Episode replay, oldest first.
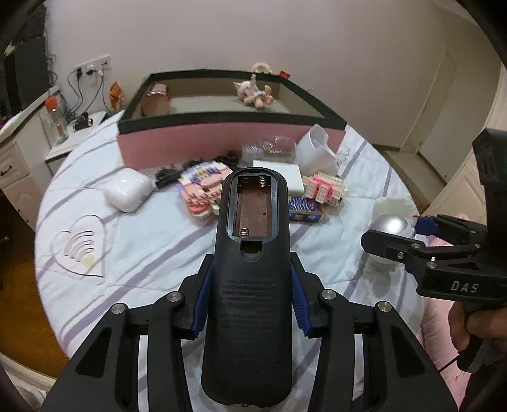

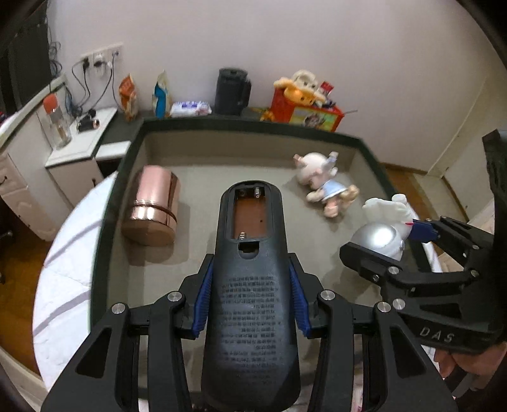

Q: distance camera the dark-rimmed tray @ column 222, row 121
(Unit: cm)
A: 19.2 centimetres.
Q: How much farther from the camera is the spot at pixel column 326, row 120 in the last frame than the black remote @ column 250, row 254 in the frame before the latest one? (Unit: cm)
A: 74.2 centimetres.
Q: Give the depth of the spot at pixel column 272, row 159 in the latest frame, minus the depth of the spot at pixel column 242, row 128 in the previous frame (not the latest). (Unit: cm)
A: 4.1 centimetres.
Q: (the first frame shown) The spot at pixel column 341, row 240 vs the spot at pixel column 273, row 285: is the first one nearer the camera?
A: Nope.
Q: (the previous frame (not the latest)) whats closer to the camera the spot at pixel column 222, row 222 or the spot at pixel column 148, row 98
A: The spot at pixel column 222, row 222.
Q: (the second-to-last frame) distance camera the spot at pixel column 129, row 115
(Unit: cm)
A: 17.9 centimetres.
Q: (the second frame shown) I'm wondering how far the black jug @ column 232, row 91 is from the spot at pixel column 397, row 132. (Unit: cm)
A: 150.2 centimetres.
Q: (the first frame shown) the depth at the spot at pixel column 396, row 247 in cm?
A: 10.5 centimetres.
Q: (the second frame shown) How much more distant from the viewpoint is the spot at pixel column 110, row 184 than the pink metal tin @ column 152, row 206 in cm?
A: 5.5 centimetres.
